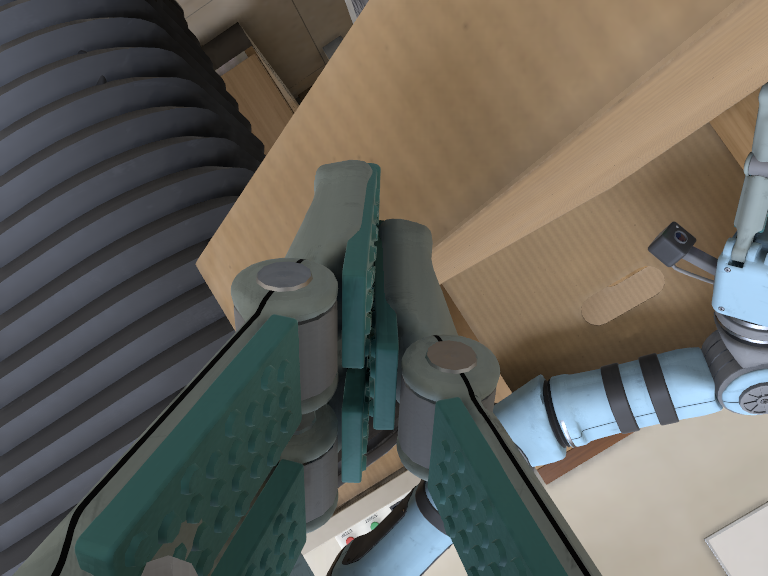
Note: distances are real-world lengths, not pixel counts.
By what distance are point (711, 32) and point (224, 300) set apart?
0.200 m

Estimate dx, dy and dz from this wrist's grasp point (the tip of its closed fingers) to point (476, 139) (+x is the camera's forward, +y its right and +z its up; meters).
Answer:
(0.018, 0.024, 0.035)

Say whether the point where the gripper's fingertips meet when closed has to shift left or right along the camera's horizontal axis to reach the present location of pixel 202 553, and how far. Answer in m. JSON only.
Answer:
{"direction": "left", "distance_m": 0.017}

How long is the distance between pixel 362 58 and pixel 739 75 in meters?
0.151

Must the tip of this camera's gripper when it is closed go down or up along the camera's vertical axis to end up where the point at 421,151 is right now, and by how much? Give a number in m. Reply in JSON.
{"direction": "up", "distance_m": 0.035}

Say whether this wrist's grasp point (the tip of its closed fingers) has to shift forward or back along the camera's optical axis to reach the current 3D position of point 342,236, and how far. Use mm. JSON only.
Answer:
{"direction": "back", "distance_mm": 30}

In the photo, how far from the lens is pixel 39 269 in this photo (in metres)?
0.400

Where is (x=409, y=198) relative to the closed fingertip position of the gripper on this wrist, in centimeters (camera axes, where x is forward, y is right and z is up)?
(4.0, 0.9, 2.4)

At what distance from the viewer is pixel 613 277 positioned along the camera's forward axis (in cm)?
61.5

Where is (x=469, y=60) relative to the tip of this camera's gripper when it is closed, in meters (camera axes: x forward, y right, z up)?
(0.012, 0.022, 0.052)

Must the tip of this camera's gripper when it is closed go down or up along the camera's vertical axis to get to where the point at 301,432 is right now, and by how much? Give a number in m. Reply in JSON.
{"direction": "down", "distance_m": 0.022}

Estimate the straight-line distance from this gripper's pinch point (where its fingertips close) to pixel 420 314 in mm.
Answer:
26

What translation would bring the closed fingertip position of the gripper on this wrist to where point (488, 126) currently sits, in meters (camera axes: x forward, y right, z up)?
(0.015, 0.026, 0.038)

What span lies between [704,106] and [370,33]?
18.2 cm

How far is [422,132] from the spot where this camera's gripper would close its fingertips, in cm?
5.0

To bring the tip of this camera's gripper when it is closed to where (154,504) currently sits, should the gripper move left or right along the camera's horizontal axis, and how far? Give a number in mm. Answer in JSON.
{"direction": "left", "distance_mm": 18}

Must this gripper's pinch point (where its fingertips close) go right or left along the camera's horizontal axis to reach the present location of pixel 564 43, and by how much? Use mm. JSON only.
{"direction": "right", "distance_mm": 39}

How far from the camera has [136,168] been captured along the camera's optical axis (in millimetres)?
411

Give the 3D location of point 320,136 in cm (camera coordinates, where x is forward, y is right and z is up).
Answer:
(18.8, -1.9, 4.4)

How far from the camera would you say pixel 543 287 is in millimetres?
640
